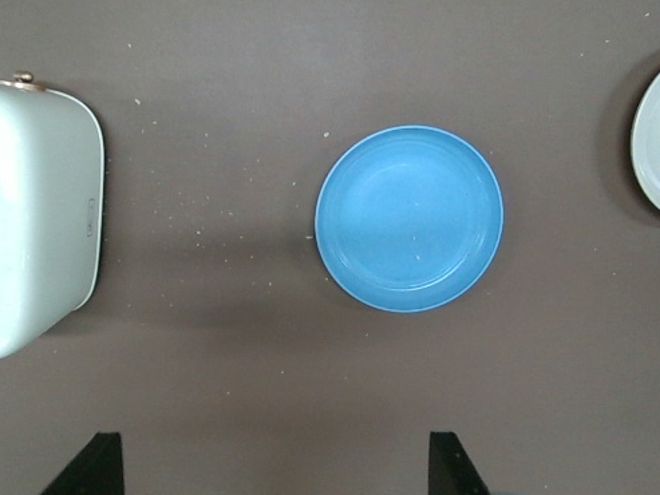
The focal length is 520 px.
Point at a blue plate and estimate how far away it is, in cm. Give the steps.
Location: (408, 210)
Edge pixels: (316, 219), (502, 219)
Size in the image = 502 - 316 = 186 px
Real size: about 19.7 cm
Depth = focal length * real size / size in the image = 520 * 19.7 / 186 = 55.1 cm
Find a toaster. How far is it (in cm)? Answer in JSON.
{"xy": [19, 137], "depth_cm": 38.4}
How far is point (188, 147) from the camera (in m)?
0.542
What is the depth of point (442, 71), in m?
0.535
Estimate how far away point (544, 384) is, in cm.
61.6
